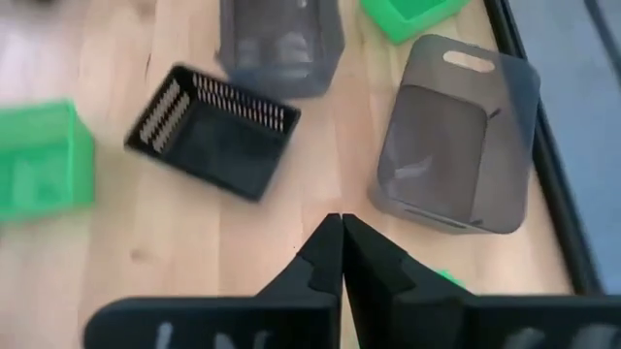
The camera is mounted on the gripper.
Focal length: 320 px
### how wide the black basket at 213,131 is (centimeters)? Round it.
15 cm

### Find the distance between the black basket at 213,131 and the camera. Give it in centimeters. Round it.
38 cm

